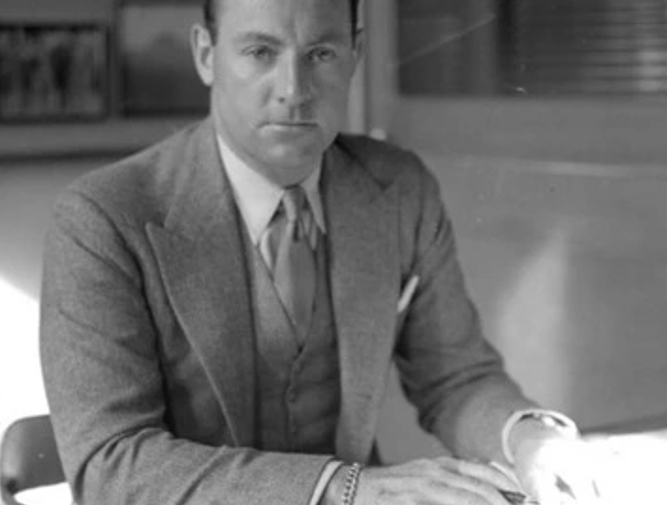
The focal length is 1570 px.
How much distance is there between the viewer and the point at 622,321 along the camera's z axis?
3542mm

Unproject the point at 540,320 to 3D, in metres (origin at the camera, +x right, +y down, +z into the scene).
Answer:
(0.49, 0.16, 3.73)

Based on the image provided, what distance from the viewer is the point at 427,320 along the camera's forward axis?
248 centimetres

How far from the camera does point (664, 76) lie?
3380 millimetres

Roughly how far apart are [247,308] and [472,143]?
5.38 feet

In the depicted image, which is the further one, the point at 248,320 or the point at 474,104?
the point at 474,104

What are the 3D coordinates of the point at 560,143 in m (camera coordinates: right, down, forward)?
(0.52, -0.25, 3.58)

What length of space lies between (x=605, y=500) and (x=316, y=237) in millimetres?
608

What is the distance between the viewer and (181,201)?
2228 millimetres

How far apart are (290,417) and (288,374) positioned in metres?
0.07

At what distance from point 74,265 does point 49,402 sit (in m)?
0.18

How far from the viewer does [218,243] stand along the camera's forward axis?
7.29 ft

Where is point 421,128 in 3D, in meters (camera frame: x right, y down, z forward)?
(0.22, -0.31, 3.92)

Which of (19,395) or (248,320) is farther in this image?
(19,395)

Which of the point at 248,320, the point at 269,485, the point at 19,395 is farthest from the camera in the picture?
the point at 19,395

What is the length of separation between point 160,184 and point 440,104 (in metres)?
1.74

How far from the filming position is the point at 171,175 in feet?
7.41

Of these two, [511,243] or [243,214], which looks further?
[511,243]

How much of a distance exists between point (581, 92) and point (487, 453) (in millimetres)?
1442

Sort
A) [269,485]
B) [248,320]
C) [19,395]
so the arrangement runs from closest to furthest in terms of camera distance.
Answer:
[269,485]
[248,320]
[19,395]

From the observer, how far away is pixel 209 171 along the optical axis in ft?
7.43

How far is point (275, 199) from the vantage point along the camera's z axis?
7.57 ft

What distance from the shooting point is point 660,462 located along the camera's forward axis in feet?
7.32
